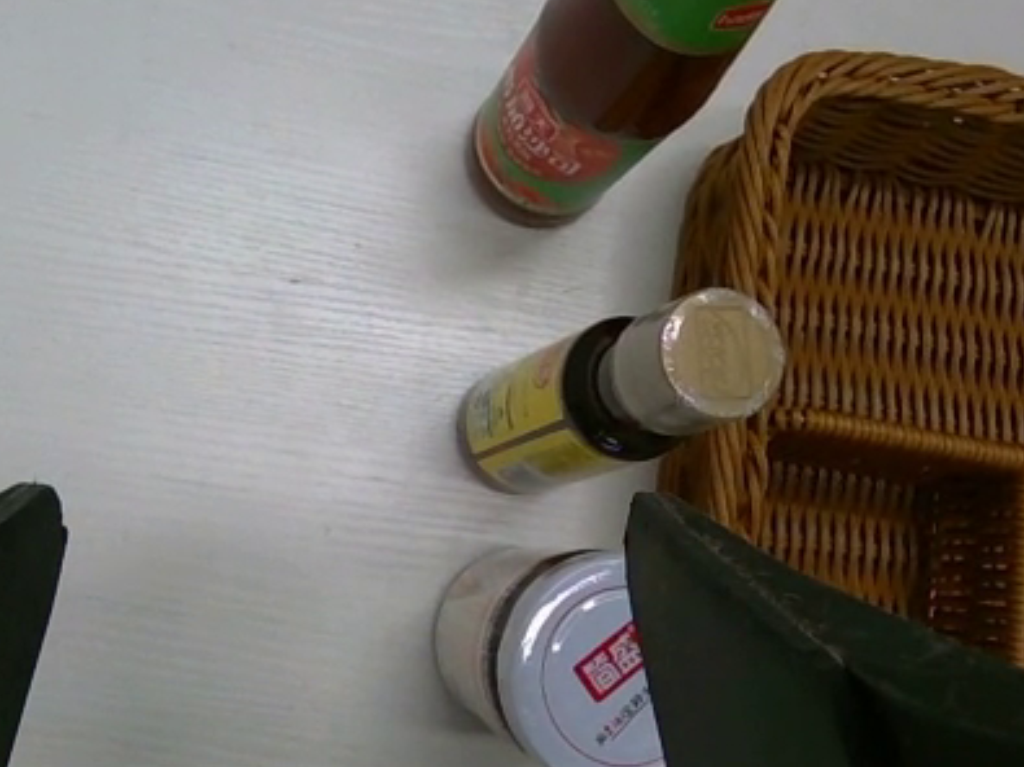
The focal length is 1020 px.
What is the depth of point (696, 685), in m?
0.12
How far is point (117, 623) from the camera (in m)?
0.33
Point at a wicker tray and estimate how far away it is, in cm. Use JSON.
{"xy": [983, 247], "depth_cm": 38.4}
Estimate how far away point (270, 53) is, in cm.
36.2
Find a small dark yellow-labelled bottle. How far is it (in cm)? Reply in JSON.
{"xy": [605, 400], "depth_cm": 23.8}
